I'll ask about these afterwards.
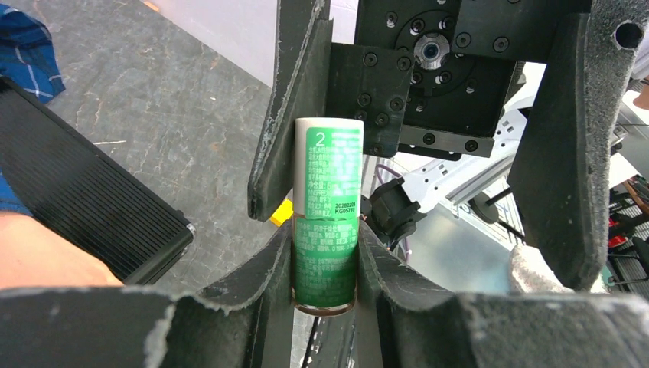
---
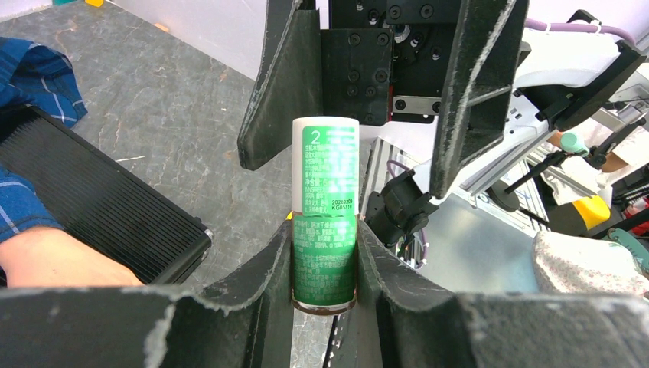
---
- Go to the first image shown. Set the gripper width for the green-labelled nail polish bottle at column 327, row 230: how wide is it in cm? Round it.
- 2 cm
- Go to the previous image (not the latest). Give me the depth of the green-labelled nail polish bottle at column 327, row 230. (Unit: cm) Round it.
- 10 cm
